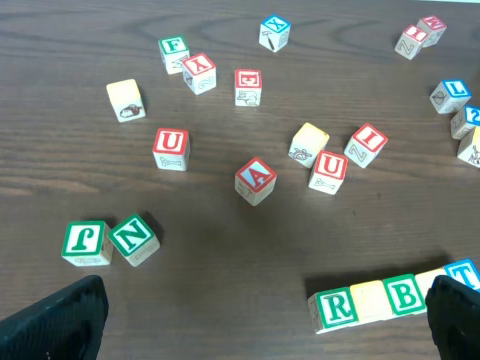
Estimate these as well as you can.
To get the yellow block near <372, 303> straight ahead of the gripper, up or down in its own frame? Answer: down
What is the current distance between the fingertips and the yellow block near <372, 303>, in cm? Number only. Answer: 20.1
